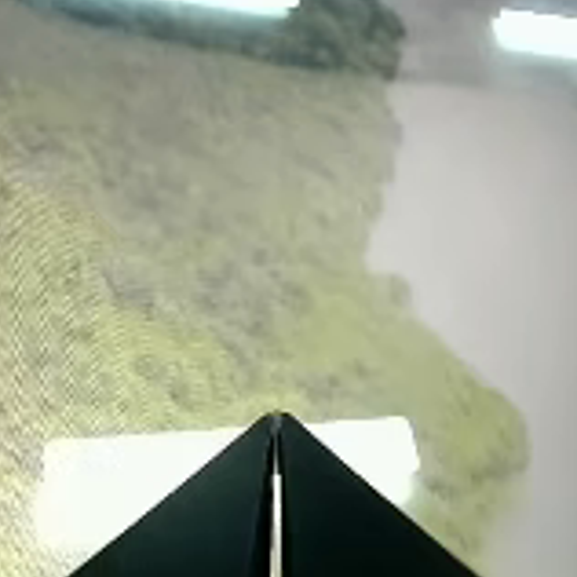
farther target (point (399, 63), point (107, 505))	point (399, 63)
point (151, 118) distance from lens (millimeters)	311
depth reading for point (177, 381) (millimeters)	271
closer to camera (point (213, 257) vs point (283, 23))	point (213, 257)
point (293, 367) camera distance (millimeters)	293
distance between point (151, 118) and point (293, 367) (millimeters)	101
